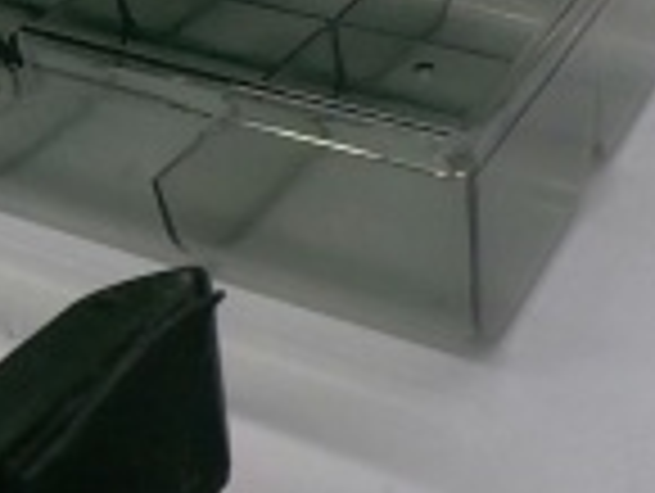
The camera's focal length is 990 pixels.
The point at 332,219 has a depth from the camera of 167 millimetres.
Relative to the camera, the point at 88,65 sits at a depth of 174 millimetres.
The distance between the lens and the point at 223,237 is 187 millimetres.
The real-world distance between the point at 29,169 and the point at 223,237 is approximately 43 millimetres.
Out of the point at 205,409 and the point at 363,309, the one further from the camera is the point at 363,309.
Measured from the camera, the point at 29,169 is 205 millimetres away.
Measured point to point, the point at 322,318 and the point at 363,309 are 11 millimetres apart.
